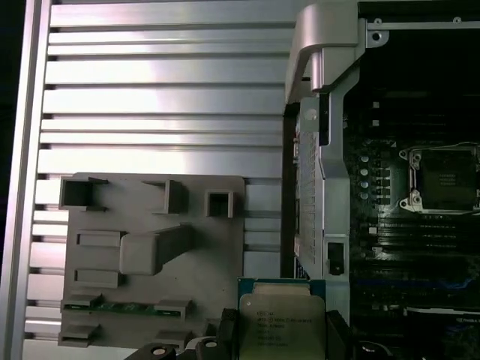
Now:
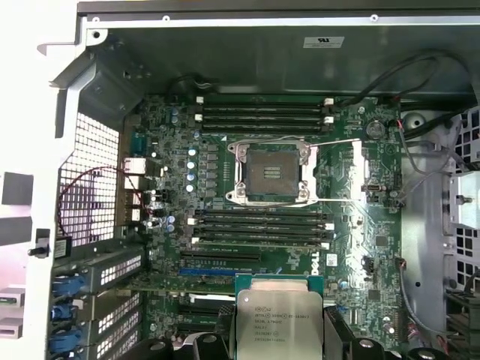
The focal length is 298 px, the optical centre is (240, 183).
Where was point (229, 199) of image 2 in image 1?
[403, 206]
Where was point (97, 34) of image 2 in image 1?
[376, 36]
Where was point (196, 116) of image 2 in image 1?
[374, 122]
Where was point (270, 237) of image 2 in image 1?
[447, 246]
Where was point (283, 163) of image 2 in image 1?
[459, 170]
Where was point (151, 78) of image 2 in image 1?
hidden
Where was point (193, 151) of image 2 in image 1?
[366, 158]
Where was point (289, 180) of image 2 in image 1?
[466, 187]
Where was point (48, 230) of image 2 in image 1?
[341, 245]
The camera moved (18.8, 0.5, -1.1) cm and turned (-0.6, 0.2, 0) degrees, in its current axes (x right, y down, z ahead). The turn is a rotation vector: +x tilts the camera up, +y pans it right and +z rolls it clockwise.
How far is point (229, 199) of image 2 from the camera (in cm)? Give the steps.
In image 1: (403, 206)
Lens distortion: small
With the camera's turn undone = (403, 206) rotated by (0.6, -0.2, 0) degrees = (402, 203)
Parallax in x = 402 − 229 = 173 px
Pixels from centre = 402 − 240 = 162 px
Depth = (focal length × move right − pixels from centre × move ahead) ÷ parallax = (298 × 18.8 − 162 × (-1.1)) ÷ 173 = (5602.4 − (-178.2)) ÷ 173 = 5780.6 ÷ 173 = 33.4 cm
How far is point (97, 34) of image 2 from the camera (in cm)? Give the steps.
In image 1: (376, 36)
Lens distortion: small
With the camera's turn undone = (376, 36) rotated by (0.6, -0.2, 0) degrees = (375, 32)
Parallax in x = 375 − 97 = 278 px
Pixels from centre = 375 − 240 = 135 px
Depth = (focal length × move right − pixels from centre × move ahead) ÷ parallax = (298 × 18.8 − 135 × (-1.1)) ÷ 278 = (5602.4 − (-148.5)) ÷ 278 = 5750.9 ÷ 278 = 20.7 cm
